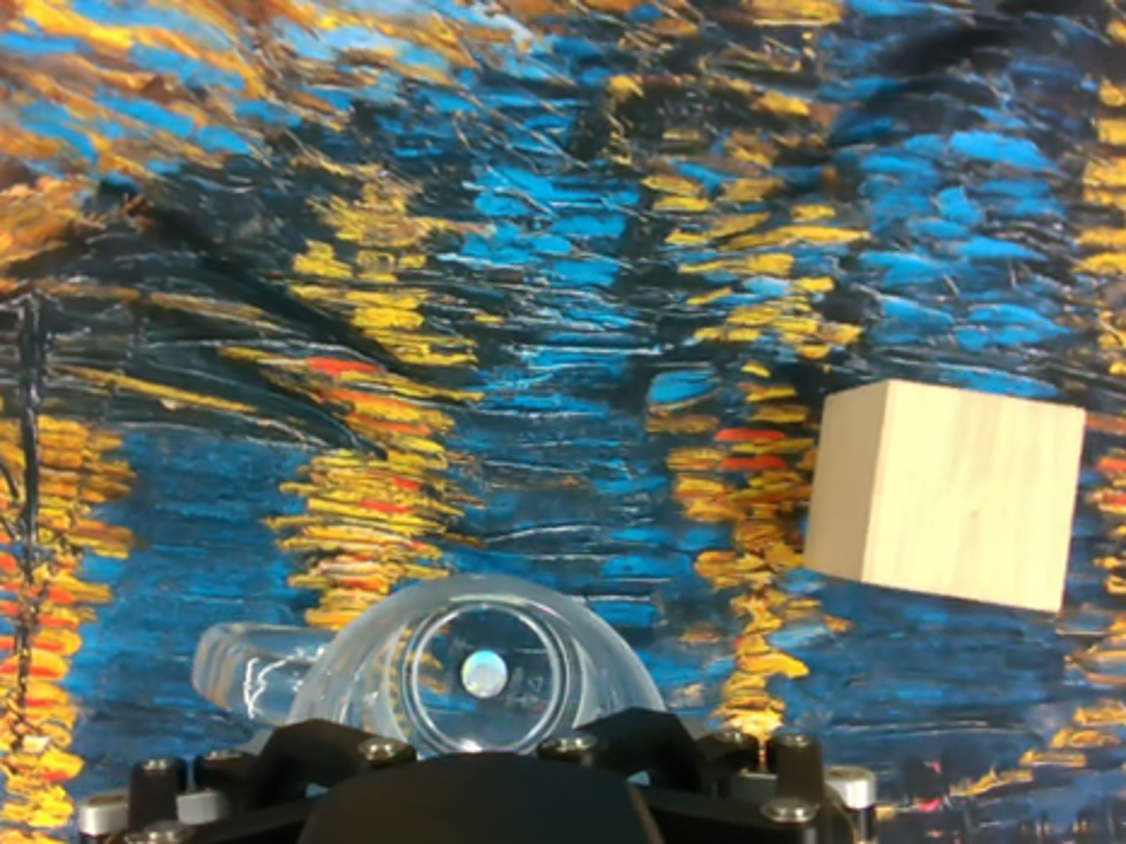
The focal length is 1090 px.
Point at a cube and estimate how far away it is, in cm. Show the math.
Pixel: (948, 461)
Opposite edges: (930, 592), (959, 389)
Apparent size = sqrt((959 - 930)**2 + (592 - 389)**2) = 205 px
Real size ~ 6.1 cm
Depth = focal length * real size / apparent size = 1090 * 6.1 / 205 = 32.4 cm
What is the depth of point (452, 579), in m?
0.375
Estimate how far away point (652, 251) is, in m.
0.382
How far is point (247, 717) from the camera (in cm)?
37.4
